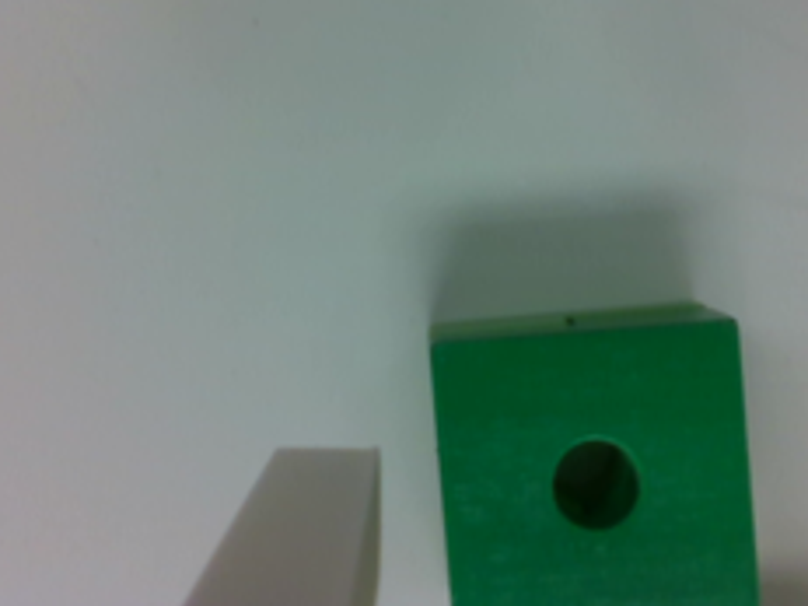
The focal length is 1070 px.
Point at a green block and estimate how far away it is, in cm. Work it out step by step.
Position in the image: (596, 453)
Edges: (441, 484), (745, 459)
Size in pixels = √((745 − 441)² + (484 − 459)²) = 305 px
Real size ≈ 5.9 cm
Distance = focal length × real size ÷ size in pixels = 1070 × 5.9 ÷ 305 = 20.7 cm
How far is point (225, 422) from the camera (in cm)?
23.5
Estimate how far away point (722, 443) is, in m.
0.208
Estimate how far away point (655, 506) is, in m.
0.208
